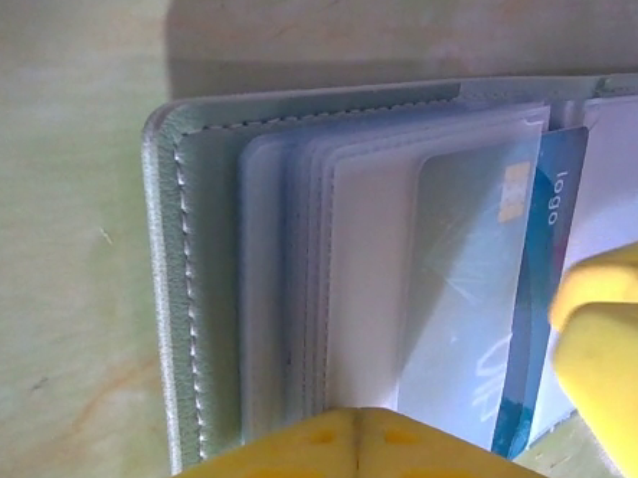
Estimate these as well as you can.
In camera coordinates, the spot at x=591, y=321 has a depth of ninety-six millimetres.
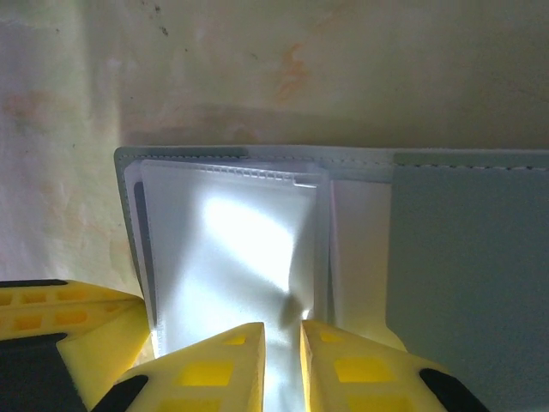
In camera coordinates, the spot at x=308, y=354 has a depth of seventy-four millimetres.
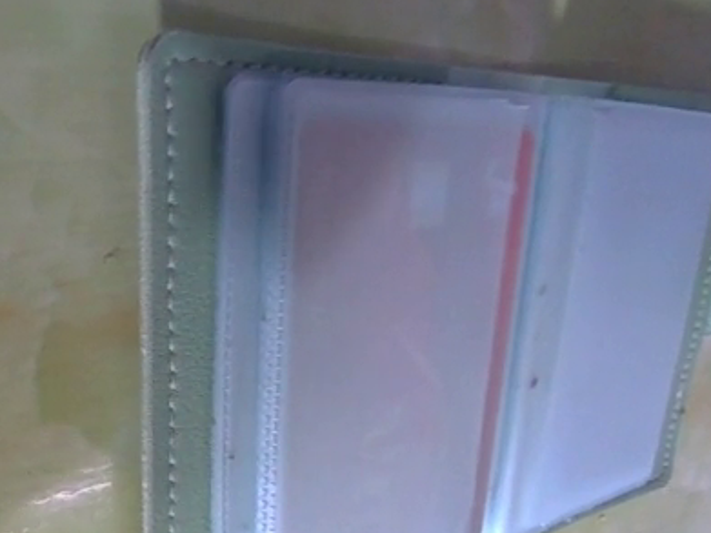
In camera coordinates, the spot at x=348, y=168 has a depth of one hundred nine millimetres.
